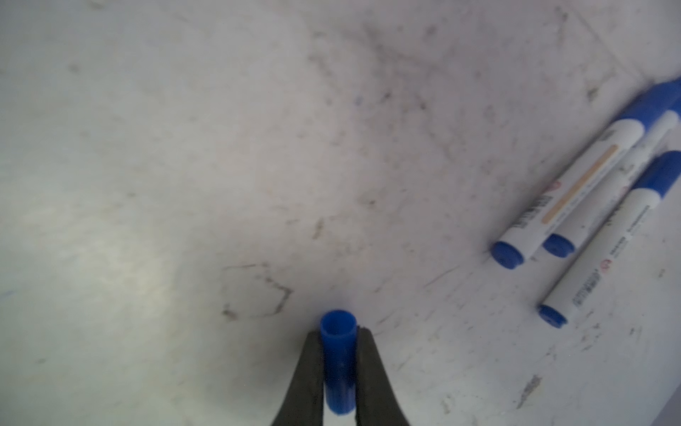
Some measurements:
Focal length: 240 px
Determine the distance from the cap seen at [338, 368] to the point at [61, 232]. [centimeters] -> Roughly 8.9 cm.
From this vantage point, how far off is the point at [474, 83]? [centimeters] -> Roughly 9.8 cm.
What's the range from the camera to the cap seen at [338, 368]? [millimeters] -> Roughly 84 mm.
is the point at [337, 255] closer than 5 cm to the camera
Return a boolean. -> False
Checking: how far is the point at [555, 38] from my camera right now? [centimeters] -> Roughly 10.8 cm.
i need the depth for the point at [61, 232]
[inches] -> Roughly 2.4 in.
